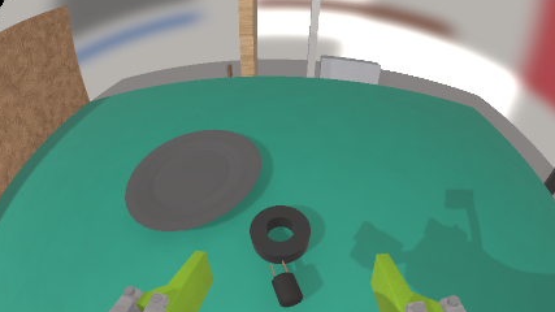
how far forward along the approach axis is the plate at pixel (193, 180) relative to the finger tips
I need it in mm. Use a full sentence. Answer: For the fingertips to be even with the plate at pixel (193, 180), the arm must advance 207 mm.
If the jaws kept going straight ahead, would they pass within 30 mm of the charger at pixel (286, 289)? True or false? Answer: False.
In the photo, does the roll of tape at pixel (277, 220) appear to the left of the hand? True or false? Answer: True.
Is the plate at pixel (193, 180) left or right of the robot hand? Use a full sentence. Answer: Relative to my fingers, the plate at pixel (193, 180) is on my left.
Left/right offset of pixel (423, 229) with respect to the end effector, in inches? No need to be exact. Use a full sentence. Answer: The side offset from the fingertips to pixel (423, 229) works out to 6 in right.
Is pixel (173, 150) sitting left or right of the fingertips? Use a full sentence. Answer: Pixel (173, 150) lies to the gripper's left.
